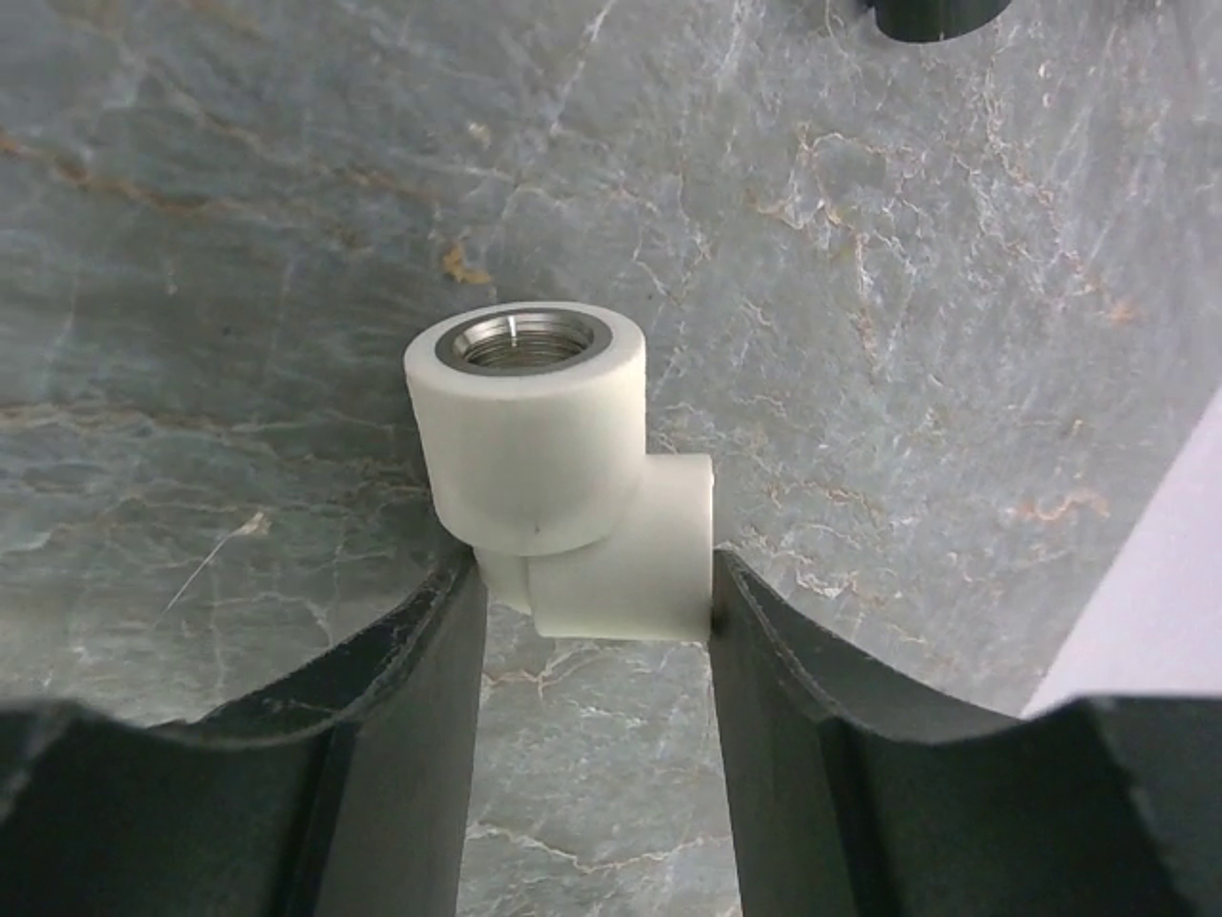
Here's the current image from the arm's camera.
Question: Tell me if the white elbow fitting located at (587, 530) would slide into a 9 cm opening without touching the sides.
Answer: yes

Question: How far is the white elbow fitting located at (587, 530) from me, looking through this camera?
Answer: The white elbow fitting located at (587, 530) sits 123 mm from the camera.

